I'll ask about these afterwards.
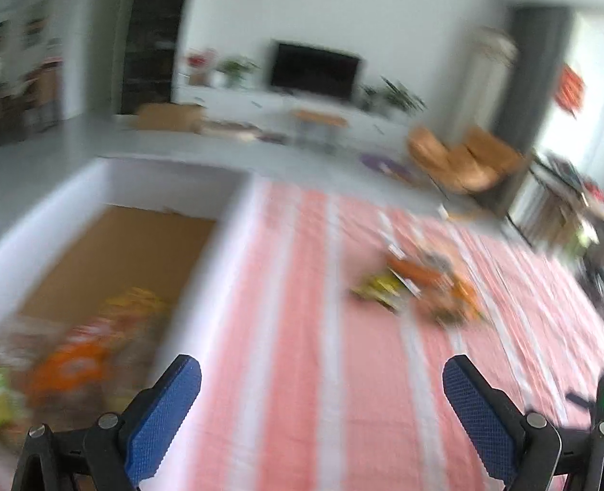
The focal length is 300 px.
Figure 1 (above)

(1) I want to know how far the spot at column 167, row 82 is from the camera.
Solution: It's about 254 cm away.
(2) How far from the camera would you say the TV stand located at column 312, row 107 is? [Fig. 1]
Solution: 261 cm, roughly.
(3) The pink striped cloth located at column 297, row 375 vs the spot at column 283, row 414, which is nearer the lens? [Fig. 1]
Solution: The spot at column 283, row 414 is the nearer one.
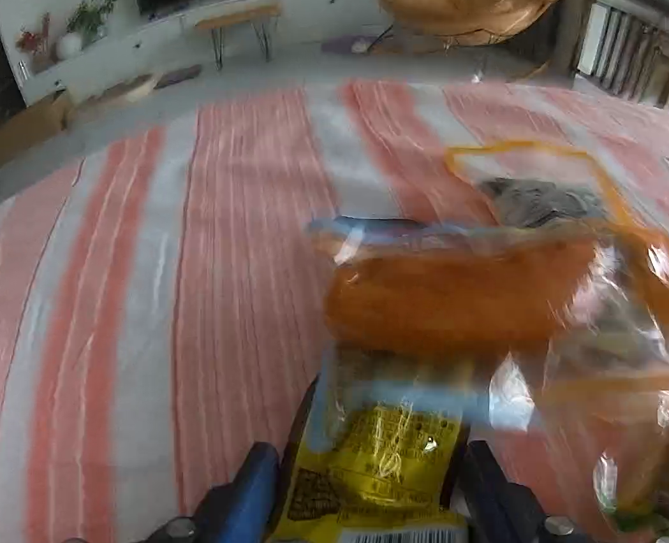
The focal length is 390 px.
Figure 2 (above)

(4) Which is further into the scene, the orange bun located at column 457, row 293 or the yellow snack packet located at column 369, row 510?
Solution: Probably the orange bun.
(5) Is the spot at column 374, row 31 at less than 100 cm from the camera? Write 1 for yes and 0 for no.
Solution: 0
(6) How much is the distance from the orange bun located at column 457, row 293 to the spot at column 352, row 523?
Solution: I get 7 cm.
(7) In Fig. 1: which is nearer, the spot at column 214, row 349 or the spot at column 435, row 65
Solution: I'd say the spot at column 214, row 349.
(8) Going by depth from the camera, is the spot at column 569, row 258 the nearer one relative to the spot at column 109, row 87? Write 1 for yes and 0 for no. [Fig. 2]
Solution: 1
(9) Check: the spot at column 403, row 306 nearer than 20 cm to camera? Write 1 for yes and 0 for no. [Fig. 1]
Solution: 0
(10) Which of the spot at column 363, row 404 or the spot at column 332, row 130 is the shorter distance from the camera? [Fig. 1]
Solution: The spot at column 363, row 404 is closest.
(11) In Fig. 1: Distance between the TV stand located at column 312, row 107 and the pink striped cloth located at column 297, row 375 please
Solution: Roughly 274 cm in a straight line.
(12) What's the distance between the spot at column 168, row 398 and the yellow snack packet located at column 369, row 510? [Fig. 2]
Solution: The distance is about 9 cm.
